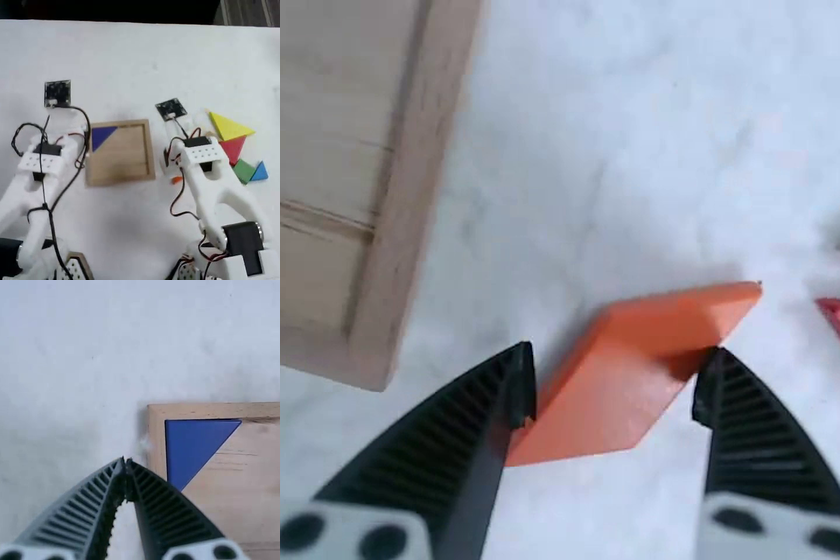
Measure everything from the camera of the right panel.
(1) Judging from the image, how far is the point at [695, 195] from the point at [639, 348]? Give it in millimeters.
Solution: 36
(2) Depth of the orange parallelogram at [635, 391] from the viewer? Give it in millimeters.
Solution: 123
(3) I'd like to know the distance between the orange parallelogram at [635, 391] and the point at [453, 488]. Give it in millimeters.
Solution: 52
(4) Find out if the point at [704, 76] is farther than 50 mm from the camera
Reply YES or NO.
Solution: YES
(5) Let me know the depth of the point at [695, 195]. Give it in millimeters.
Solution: 118
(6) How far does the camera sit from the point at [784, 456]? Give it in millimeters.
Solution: 89
